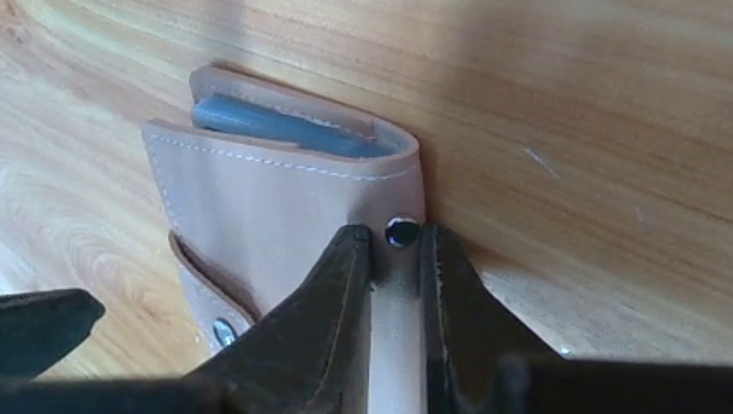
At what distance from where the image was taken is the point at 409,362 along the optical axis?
6.39 inches

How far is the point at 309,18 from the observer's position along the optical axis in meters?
0.148

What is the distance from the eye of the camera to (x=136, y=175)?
0.239 m

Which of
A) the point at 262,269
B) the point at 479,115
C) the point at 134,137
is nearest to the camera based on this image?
the point at 479,115

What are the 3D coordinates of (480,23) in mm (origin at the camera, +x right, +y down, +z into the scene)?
(19, -30, 120)

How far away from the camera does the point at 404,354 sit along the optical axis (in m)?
0.162

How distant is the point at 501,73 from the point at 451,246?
0.032m

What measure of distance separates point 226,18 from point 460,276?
0.289 feet

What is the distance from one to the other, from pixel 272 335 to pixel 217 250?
10.1 cm

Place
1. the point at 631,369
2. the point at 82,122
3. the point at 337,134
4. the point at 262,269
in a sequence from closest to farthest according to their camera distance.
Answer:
the point at 631,369, the point at 337,134, the point at 262,269, the point at 82,122

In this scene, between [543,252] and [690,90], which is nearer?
[690,90]

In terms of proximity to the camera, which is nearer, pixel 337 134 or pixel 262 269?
pixel 337 134

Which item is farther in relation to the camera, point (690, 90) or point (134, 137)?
point (134, 137)

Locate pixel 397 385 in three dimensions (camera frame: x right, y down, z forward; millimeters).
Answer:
(7, 39, 168)

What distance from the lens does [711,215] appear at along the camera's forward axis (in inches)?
4.21

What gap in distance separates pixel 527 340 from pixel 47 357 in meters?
0.133

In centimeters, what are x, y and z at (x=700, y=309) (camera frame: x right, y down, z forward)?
(5.3, 1.6, 11.6)

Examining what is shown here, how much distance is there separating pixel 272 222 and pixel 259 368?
89 mm

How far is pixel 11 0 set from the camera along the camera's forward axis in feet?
0.806

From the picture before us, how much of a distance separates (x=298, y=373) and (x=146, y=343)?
9.46 inches

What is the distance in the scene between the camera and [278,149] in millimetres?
159

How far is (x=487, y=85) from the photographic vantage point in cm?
12.4

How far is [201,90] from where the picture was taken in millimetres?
184
